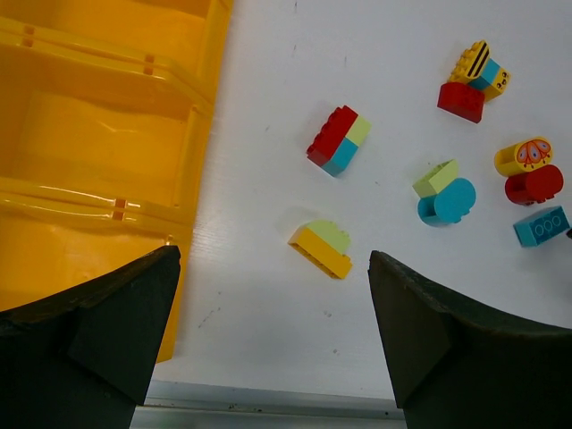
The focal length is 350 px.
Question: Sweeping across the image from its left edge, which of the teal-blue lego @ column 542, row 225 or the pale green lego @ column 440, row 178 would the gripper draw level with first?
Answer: the pale green lego

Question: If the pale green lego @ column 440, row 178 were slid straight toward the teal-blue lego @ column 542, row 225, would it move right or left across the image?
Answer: right

